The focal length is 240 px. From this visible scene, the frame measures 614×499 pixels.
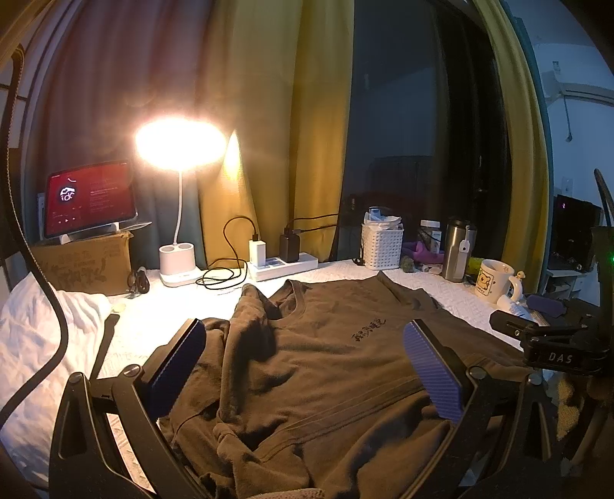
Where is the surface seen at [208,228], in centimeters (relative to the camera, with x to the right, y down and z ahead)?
(-24.4, -6.2, 55.7)

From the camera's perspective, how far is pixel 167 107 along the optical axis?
38.0 cm

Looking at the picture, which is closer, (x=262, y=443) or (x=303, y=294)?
(x=262, y=443)

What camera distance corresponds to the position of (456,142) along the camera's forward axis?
0.944 meters

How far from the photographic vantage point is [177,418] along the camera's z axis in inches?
6.66

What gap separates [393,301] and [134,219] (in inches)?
22.84

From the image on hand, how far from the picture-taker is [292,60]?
0.443 meters

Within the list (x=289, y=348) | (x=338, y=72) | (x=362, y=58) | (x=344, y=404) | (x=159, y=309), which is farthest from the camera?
(x=362, y=58)

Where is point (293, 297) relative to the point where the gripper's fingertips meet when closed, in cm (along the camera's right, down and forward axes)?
(-2.5, 5.3, 33.0)

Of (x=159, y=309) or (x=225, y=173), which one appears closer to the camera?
(x=159, y=309)

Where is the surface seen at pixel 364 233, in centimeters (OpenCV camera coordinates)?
(16.7, -5.5, 66.0)

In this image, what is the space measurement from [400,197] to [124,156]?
0.968 meters

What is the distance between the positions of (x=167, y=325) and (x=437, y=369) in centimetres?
39.9

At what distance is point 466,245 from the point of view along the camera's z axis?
49.2cm

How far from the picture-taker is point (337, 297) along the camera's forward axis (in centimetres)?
47.4

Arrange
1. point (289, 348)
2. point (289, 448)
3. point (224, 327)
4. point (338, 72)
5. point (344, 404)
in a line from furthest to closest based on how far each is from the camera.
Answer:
point (338, 72) → point (289, 348) → point (224, 327) → point (344, 404) → point (289, 448)

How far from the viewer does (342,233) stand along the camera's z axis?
26.68 inches

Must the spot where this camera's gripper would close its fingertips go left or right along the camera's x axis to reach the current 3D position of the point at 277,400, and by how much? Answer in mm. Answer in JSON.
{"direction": "left", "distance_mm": 32}

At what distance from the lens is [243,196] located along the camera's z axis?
52.3 centimetres

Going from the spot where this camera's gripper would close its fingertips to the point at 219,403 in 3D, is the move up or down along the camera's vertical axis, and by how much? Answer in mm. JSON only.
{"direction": "down", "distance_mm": 123}

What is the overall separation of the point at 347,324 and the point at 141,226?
0.470 metres

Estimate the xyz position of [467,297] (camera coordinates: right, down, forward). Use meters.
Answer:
(0.386, 0.106, 0.460)

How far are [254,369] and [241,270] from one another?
0.371 m

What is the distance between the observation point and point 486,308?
0.408m

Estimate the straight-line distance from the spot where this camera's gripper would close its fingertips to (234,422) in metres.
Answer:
0.153

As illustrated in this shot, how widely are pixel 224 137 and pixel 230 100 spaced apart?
8.6 centimetres

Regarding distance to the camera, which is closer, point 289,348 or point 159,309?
point 289,348
